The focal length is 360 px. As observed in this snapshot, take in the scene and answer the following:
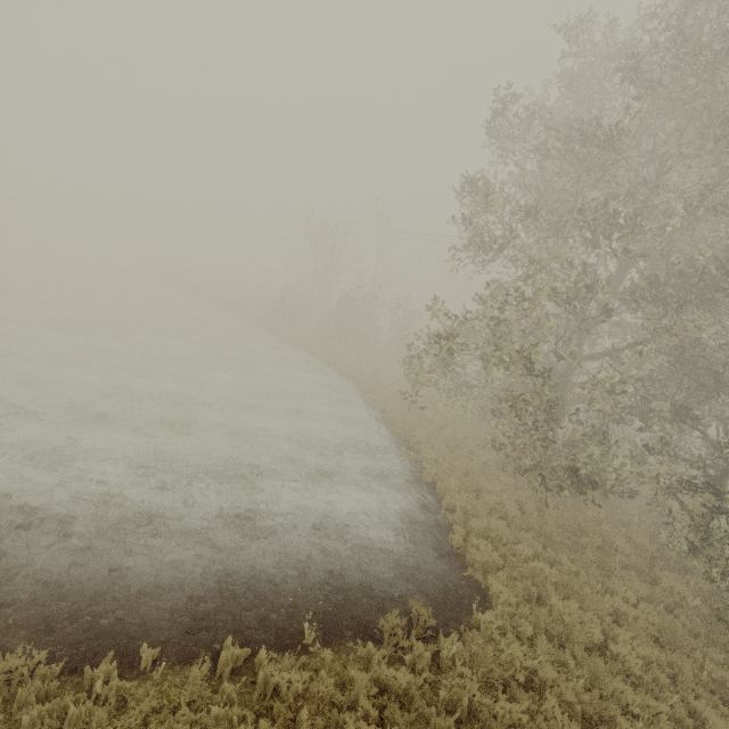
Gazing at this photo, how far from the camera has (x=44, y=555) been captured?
6586mm

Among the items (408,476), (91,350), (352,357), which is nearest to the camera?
(408,476)

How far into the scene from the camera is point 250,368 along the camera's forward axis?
21031 mm

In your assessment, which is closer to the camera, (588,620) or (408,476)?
(588,620)

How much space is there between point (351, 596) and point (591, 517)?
31.7ft

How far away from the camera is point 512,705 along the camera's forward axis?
17.7ft

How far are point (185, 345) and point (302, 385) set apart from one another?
8.03 meters

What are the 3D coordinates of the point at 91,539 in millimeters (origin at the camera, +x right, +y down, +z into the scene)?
(-5368, 3440, 7172)

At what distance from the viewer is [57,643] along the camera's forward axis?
529 centimetres

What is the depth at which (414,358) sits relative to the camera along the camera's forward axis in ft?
49.4

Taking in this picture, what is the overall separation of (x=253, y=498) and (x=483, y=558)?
19.7 feet

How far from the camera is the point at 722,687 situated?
24.0 ft

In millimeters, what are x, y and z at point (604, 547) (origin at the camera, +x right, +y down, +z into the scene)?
(7395, 5639, 11242)

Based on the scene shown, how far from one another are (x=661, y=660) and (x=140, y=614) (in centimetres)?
1011

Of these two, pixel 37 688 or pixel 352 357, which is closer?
pixel 37 688

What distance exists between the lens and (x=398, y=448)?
14.9 meters

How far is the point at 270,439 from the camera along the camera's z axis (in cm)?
1330

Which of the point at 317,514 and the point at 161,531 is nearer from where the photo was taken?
the point at 161,531

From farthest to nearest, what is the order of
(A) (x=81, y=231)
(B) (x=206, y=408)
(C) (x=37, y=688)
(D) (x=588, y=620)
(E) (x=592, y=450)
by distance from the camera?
1. (A) (x=81, y=231)
2. (B) (x=206, y=408)
3. (E) (x=592, y=450)
4. (D) (x=588, y=620)
5. (C) (x=37, y=688)

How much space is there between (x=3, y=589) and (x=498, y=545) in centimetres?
1031

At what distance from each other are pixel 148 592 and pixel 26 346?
15.2 meters

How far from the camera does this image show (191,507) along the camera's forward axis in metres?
8.77

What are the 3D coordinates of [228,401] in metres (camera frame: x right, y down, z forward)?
(-5.87, 1.60, 15.73)
